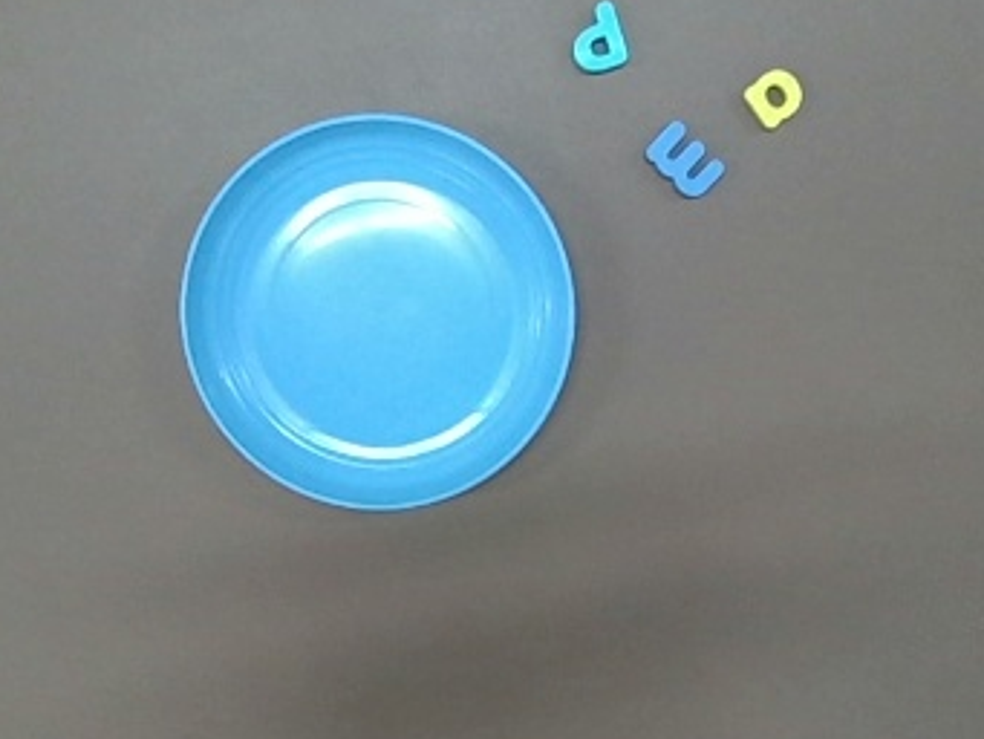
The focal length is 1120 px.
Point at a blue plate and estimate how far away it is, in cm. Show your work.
Location: (379, 287)
Edges: (378, 116), (378, 509)
Span in the image = 509 - 116 = 393 px
Real span ≈ 19.8 cm
Distance from the camera = focal length * real span / span in the image = 1120 * 19.8 / 393 = 56.4 cm
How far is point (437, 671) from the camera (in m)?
0.618
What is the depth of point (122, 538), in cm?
60.7
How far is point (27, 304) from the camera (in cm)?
58.5
